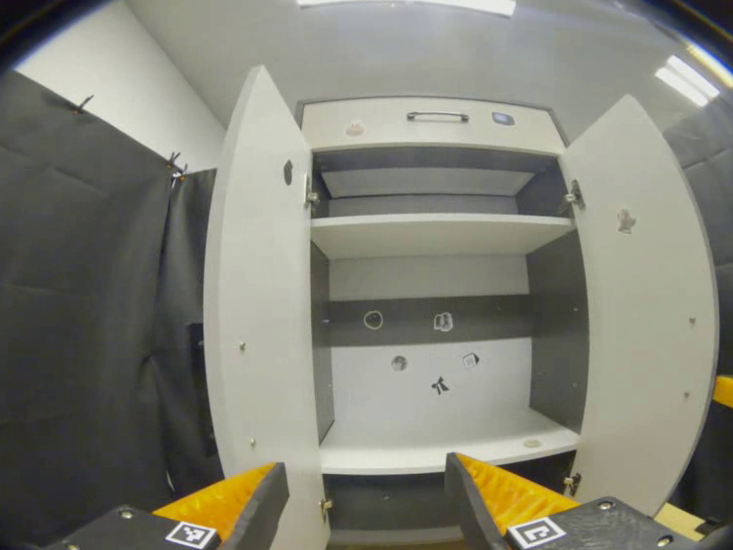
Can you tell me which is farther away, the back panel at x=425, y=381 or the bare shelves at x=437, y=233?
Looks like the back panel.
